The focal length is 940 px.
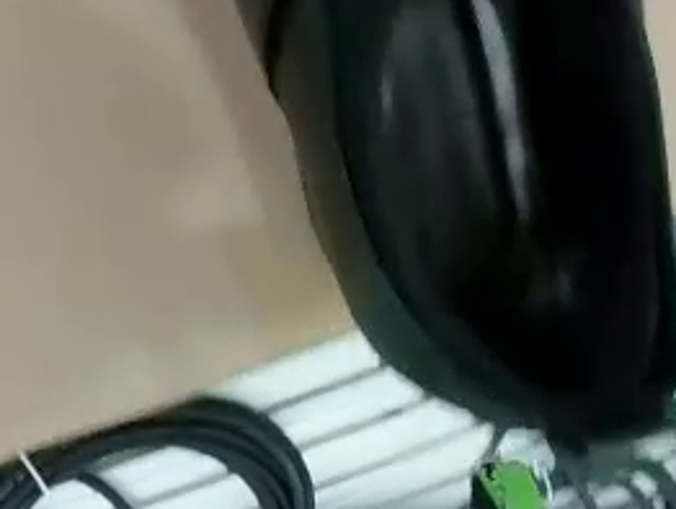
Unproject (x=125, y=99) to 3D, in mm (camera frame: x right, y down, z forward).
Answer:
(-50, -37, 216)

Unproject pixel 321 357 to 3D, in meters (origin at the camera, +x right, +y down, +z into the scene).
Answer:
(-0.007, 0.049, 0.447)

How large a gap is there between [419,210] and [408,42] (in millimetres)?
30

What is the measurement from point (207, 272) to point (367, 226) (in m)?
0.094

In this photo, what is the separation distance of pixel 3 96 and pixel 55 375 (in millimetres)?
78

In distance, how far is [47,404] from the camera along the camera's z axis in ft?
0.796

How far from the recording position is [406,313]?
0.549 ft

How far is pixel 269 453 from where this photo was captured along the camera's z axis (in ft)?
1.450

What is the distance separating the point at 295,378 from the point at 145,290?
0.217 m

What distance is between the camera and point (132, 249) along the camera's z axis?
23.3 cm

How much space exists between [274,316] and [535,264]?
9.6 cm

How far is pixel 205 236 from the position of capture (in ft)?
0.780

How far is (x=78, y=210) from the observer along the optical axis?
0.734 feet

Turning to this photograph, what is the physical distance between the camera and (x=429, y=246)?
0.162 meters

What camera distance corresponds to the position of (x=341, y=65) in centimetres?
14.0

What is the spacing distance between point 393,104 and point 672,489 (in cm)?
50.7

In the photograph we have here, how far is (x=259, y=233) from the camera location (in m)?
0.243

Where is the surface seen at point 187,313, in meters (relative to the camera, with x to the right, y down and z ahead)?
(-0.040, 0.016, 0.246)
